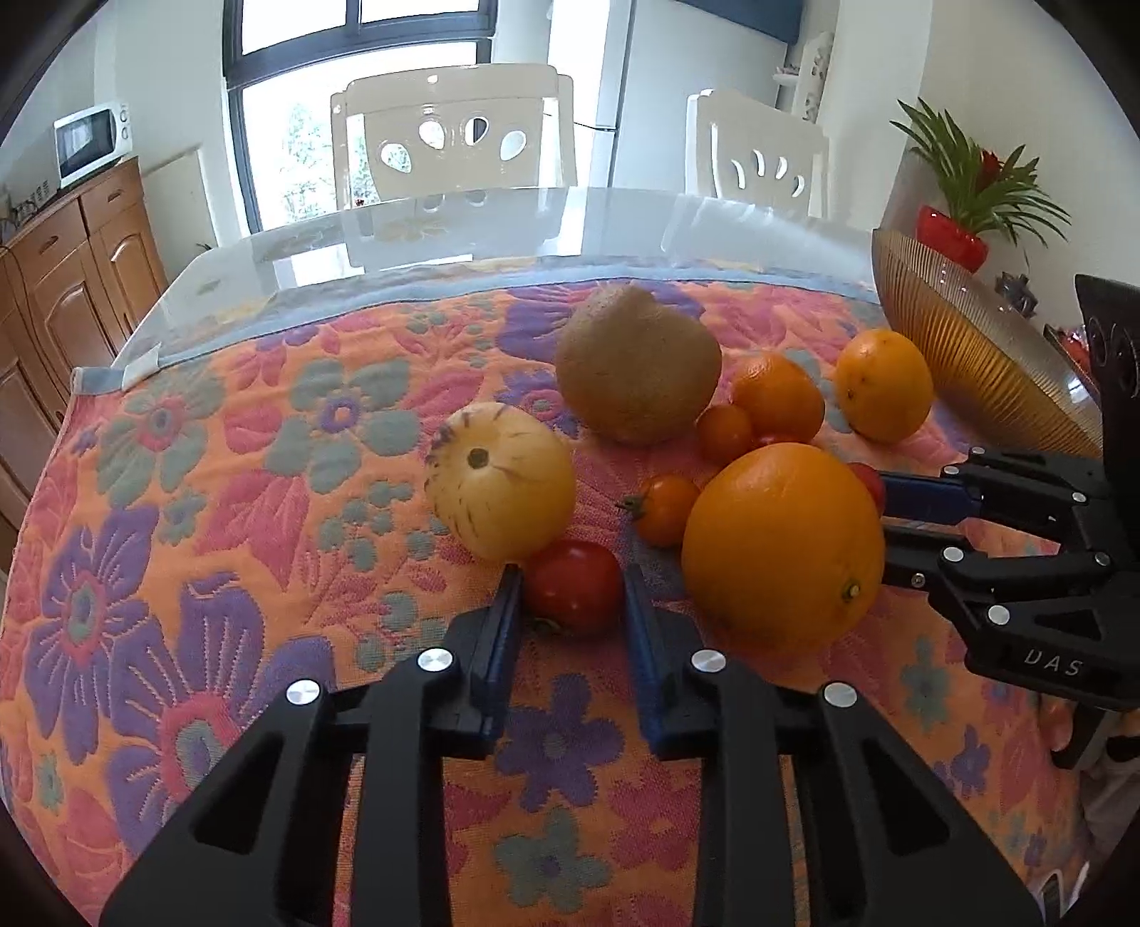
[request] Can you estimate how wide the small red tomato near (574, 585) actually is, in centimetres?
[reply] Maybe 2.6 cm.
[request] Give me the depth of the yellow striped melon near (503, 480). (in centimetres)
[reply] Depth: 10.8 cm.
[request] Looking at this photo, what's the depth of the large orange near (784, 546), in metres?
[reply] It's roughly 0.091 m from the lens.
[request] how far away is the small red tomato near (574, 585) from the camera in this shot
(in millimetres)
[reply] It's about 109 mm away.
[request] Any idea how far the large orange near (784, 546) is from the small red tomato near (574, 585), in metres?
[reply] Straight line: 0.052 m.
